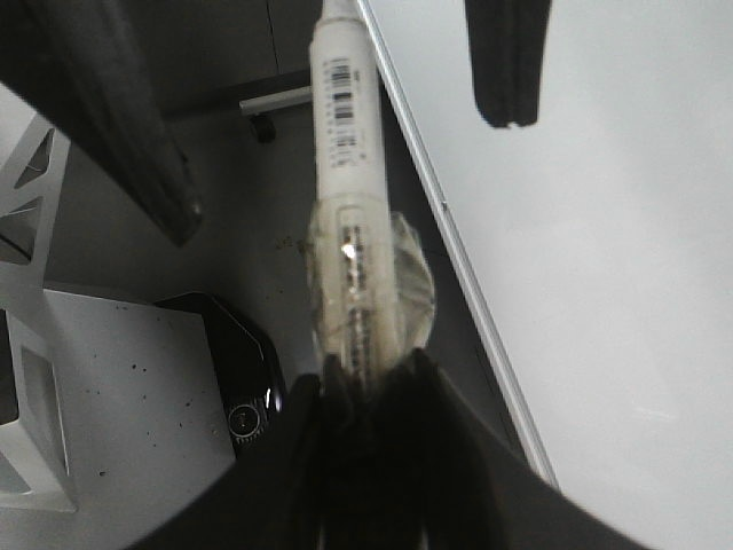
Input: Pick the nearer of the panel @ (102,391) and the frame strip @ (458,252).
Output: Should be the frame strip.
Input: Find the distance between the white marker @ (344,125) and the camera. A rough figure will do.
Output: Estimated at 12 centimeters.
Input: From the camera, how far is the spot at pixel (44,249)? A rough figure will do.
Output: It's 55 centimeters away.
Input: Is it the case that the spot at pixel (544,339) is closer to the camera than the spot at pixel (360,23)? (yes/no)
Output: no
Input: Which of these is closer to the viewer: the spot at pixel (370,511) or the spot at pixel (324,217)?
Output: It looks like the spot at pixel (370,511) is nearer.
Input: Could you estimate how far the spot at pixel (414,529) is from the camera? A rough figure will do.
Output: 6 centimeters.
